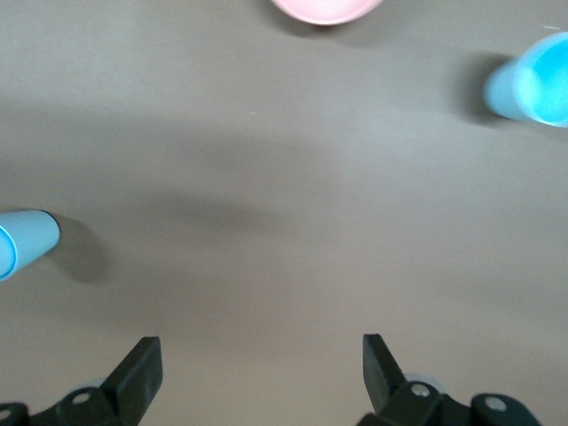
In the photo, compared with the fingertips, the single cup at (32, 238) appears higher.
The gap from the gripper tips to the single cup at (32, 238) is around 15 inches.
